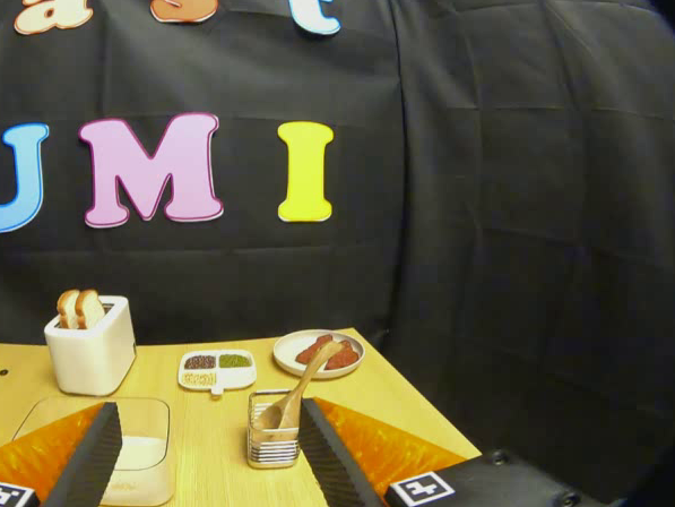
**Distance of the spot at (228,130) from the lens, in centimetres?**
88.3

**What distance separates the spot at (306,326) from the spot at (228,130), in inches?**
27.2

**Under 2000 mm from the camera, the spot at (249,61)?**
yes

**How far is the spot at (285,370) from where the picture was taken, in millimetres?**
737

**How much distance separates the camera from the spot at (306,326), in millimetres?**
1111

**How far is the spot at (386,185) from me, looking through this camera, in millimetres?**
1175

